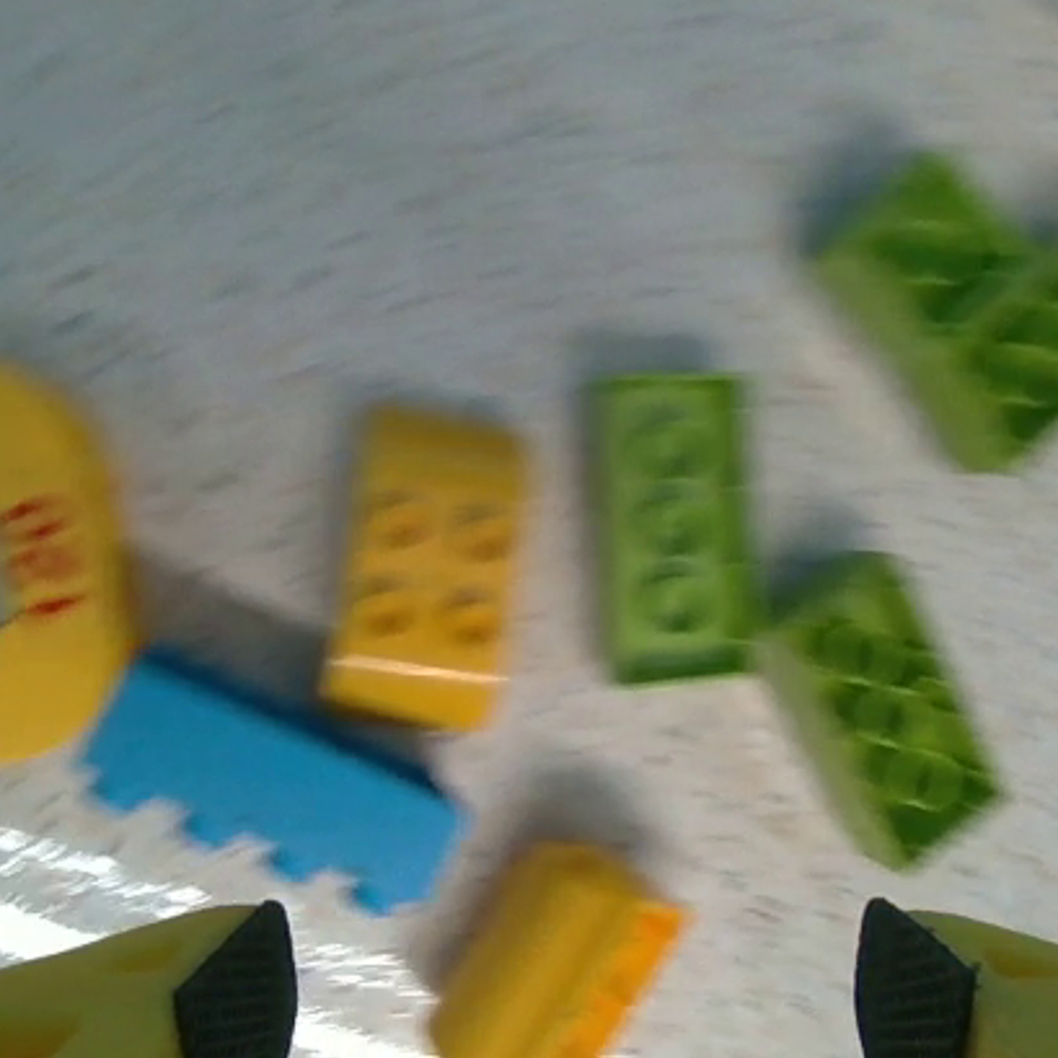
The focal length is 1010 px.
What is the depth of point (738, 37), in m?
0.22
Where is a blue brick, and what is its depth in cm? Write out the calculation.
Position in the image: (257, 772)
Opposite edges: (104, 717), (442, 859)
Apparent size = √((442 − 104)² + (859 − 717)²) = 367 px
True size ≈ 6.2 cm
Distance = focal length × true size ÷ apparent size = 1010 × 6.2 ÷ 367 = 17.1 cm
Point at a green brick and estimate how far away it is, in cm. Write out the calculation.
Position in the image: (676, 578)
Opposite edges: (663, 377), (683, 679)
Apparent size = √((683 − 663)² + (679 − 377)²) = 303 px
True size ≈ 6.3 cm
Distance = focal length × true size ÷ apparent size = 1010 × 6.3 ÷ 303 = 21.0 cm
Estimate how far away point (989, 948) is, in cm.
7.9
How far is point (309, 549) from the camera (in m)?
0.20
